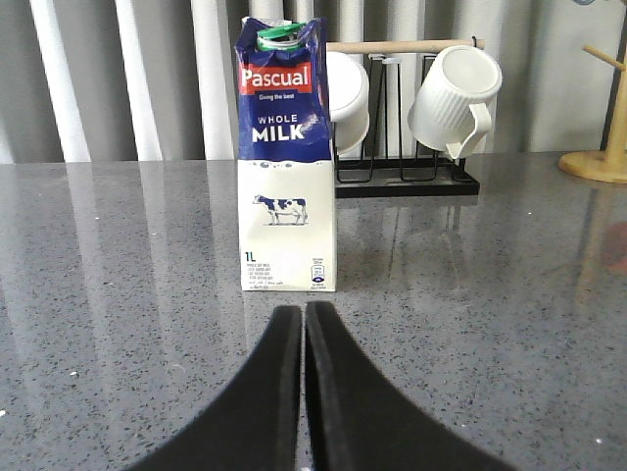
How long do you think the milk is, in cm? Roughly is fine.
Answer: ~18 centimeters
What's the minimum gripper opening that fits around the milk, in cm? Roughly is fine.
Answer: ~6 centimeters
